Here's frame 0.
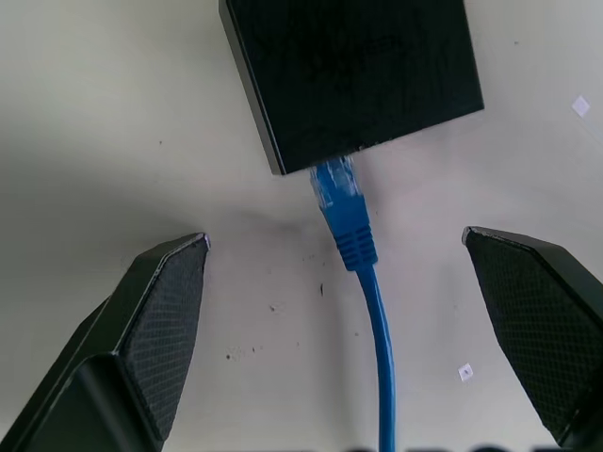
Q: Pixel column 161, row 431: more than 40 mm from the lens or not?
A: Yes
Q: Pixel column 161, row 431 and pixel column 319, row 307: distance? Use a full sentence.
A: distance from pixel column 161, row 431 to pixel column 319, row 307 is roughly 54 mm
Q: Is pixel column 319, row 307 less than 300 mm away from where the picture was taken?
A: Yes
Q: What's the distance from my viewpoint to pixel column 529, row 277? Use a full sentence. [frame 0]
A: Looking through the camera, pixel column 529, row 277 is about 74 mm away.
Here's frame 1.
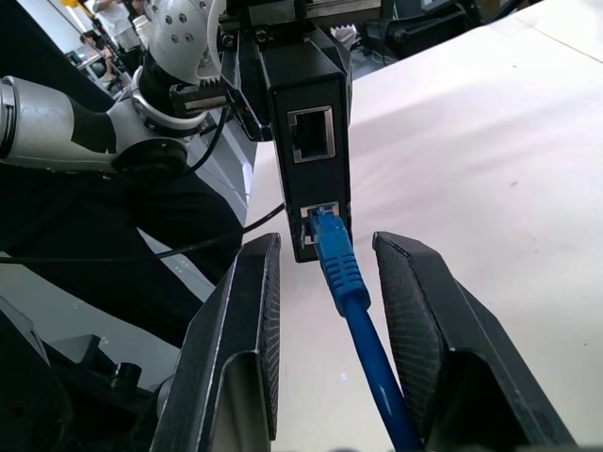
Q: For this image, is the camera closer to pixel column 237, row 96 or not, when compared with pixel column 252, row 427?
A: No
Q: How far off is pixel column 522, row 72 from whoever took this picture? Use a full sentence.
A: The estimated depth of pixel column 522, row 72 from the camera is 386 mm.
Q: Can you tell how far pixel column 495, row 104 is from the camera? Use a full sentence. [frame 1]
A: In camera coordinates, pixel column 495, row 104 has a depth of 366 mm.
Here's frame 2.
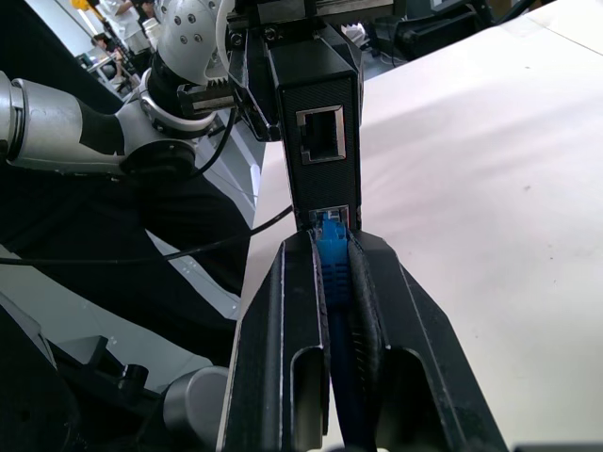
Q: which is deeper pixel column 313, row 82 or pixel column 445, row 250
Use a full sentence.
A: Measured from the camera, the farther of pixel column 313, row 82 and pixel column 445, row 250 is pixel column 445, row 250.
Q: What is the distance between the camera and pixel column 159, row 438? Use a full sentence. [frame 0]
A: From where the picture was taken, pixel column 159, row 438 is about 68 mm away.
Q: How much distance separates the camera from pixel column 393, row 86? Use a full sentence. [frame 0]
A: The distance between the lens and pixel column 393, row 86 is 83 mm.
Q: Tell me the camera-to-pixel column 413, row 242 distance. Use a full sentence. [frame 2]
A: The range from the camera to pixel column 413, row 242 is 285 mm.
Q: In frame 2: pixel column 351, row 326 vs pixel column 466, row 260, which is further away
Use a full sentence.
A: Of pixel column 351, row 326 and pixel column 466, row 260, the one with the larger depth is pixel column 466, row 260.
